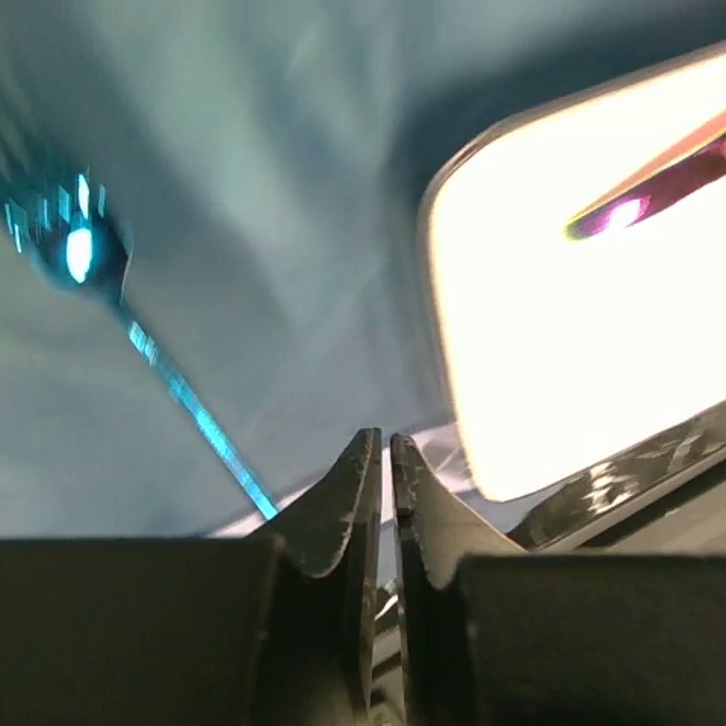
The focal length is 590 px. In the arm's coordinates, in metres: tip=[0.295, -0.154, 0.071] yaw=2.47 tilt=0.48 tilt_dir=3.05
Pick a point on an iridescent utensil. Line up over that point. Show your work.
Iridescent utensil: at (50, 204)
Going straight down, the gripper lands at: (313, 326)
Gap right in the image ~ -0.064 m
Gap up in the image ~ 0.050 m
Image right, in the arm's axes = (cos(yaw), sin(yaw)) = (cos(2.47), sin(2.47)) = (-0.783, 0.622)
Image up, in the arm's axes = (-sin(yaw), cos(yaw)) = (-0.622, -0.783)
Move = gap right * image right + gap up * image up = -0.064 * (-0.783, 0.622) + 0.050 * (-0.622, -0.783) = (0.019, -0.079) m
New position = tip + move = (0.295, -0.154) + (0.019, -0.079) = (0.314, -0.233) m
Distance to move = sqrt(0.019**2 + (-0.079)**2) = 0.081 m
Lined up already (within 0.02 m)? 0.081 >= 0.02, so no
